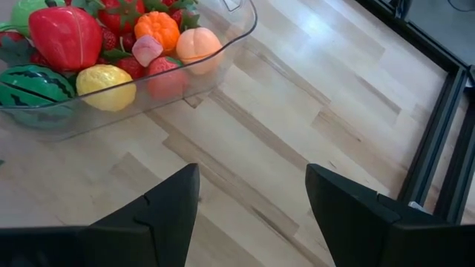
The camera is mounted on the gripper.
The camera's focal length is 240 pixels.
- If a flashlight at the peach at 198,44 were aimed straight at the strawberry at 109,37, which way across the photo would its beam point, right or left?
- left
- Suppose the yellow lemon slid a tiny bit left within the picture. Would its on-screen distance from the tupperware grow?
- yes
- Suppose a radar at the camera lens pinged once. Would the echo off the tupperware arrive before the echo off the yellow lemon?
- no
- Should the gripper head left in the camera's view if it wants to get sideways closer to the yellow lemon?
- yes
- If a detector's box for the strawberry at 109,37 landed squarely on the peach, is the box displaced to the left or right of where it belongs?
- right
